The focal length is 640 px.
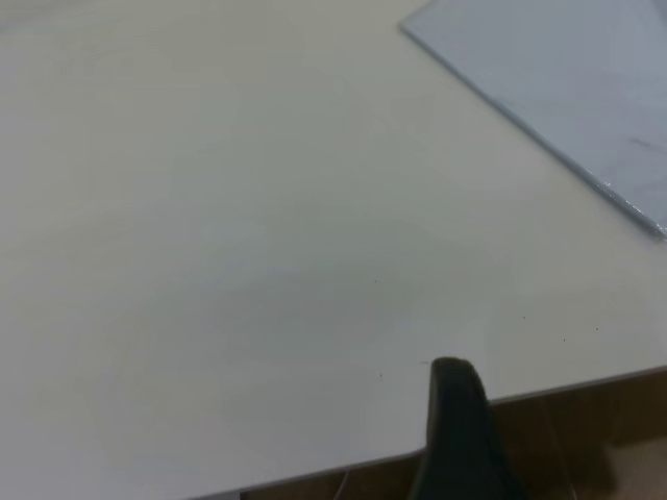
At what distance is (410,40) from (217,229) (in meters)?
0.265

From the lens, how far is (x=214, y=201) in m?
0.547

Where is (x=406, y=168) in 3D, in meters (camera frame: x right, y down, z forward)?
(0.057, -0.078, 0.553)

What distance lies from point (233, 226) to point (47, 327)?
16.4 cm

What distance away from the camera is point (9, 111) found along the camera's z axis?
1.966 feet

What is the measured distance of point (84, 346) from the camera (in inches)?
19.45

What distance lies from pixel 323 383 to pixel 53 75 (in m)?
0.401

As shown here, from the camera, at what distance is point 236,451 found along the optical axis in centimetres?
45.6

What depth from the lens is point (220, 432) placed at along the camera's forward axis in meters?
0.461

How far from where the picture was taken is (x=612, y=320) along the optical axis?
485 millimetres

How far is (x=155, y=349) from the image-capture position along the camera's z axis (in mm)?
491

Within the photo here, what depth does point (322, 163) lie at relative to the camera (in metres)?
0.560

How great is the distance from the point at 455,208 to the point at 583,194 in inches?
4.14

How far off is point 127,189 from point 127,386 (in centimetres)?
17.6

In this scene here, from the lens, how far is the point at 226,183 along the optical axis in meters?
0.554

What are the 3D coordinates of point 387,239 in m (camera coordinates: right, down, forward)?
(0.038, -0.015, 0.524)

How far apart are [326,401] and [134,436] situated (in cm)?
14.0

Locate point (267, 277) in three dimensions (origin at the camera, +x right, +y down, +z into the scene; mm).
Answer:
(-59, 16, 513)
